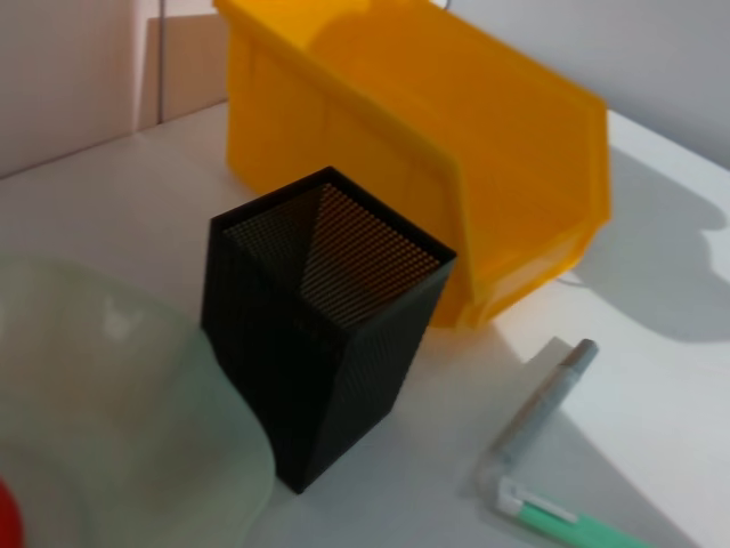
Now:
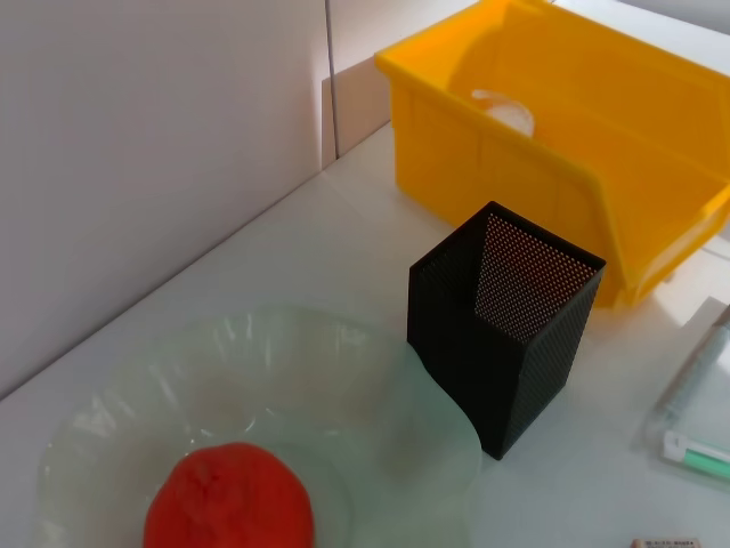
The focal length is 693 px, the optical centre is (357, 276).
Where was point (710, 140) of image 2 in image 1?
[573, 162]
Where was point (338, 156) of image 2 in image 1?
[160, 121]
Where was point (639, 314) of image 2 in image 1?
[480, 343]
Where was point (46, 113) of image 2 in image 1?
out of view
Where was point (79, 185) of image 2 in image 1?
out of view
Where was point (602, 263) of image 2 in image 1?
[452, 254]
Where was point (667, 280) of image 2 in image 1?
[514, 310]
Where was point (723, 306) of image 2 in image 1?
[570, 348]
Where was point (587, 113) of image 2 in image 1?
[449, 119]
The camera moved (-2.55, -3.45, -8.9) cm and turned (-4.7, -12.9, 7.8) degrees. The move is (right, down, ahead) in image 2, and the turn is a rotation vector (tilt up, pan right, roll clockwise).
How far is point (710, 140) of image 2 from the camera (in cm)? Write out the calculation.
In image 1: (573, 162)
Lens distortion: small
With the camera's turn undone = (573, 162) rotated by (4.7, 12.9, -7.8) degrees = (742, 44)
Disparity in y = 44 - 140 = -96 px
Pixels from centre = 44 - 276 = -232 px
Depth = (focal length * move down - pixels from centre * move ahead) / disparity = (693 * (-3.45) - (-232) * (-8.9)) / (-96) = (-2390.85 - 2064.8) / (-96) = -4455.65 / (-96) = 46.4 cm
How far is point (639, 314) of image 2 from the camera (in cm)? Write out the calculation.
In image 1: (480, 343)
Lens distortion: small
With the camera's turn undone = (480, 343) rotated by (4.7, 12.9, -7.8) degrees = (654, 259)
Disparity in y = 259 - 314 = -55 px
Pixels from centre = 259 - 276 = -17 px
Depth = (focal length * move down - pixels from centre * move ahead) / disparity = (693 * (-3.45) - (-17) * (-8.9)) / (-55) = (-2390.85 - 151.3) / (-55) = -2542.15 / (-55) = 46.2 cm
